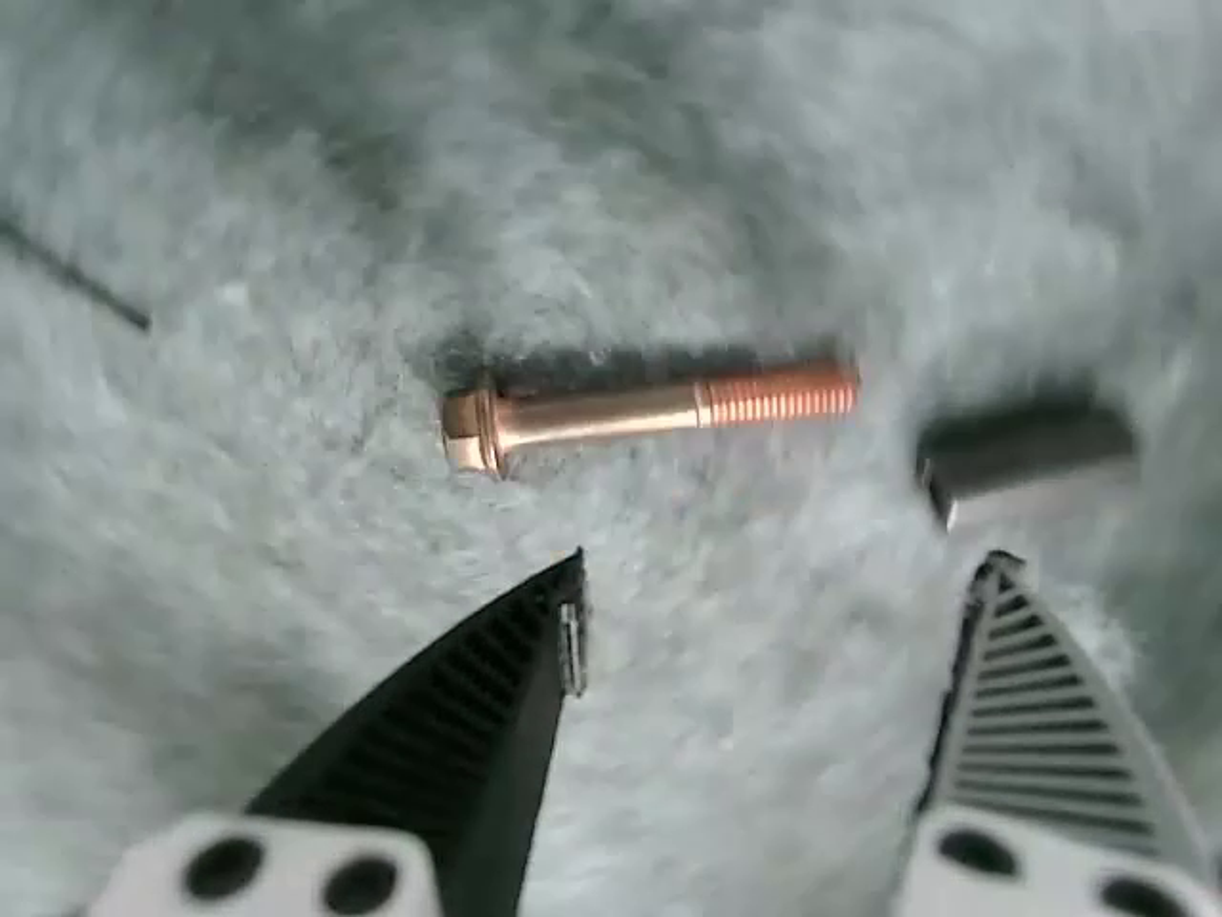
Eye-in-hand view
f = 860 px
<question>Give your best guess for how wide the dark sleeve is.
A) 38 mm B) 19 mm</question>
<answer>B) 19 mm</answer>
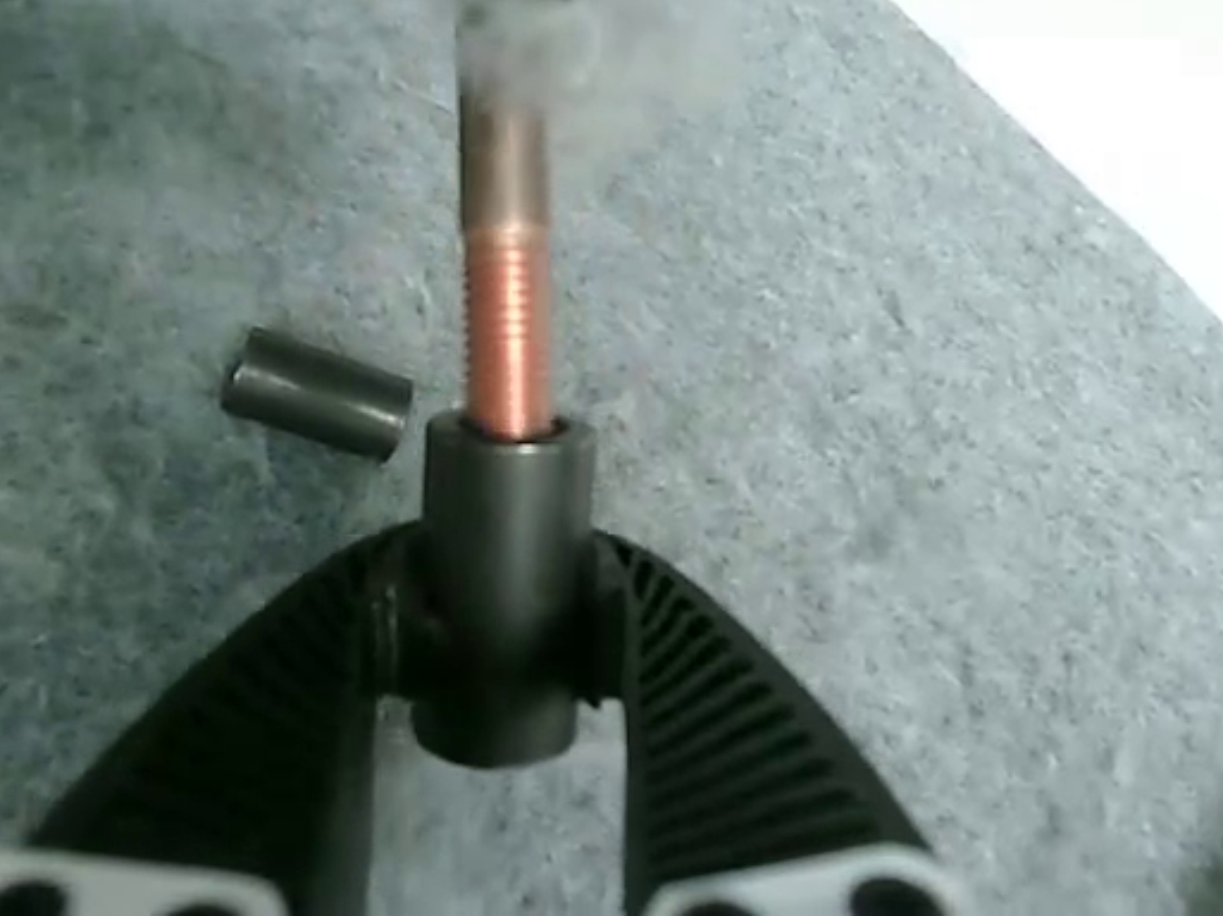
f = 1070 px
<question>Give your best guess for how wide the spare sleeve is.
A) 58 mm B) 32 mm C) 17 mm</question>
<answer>C) 17 mm</answer>
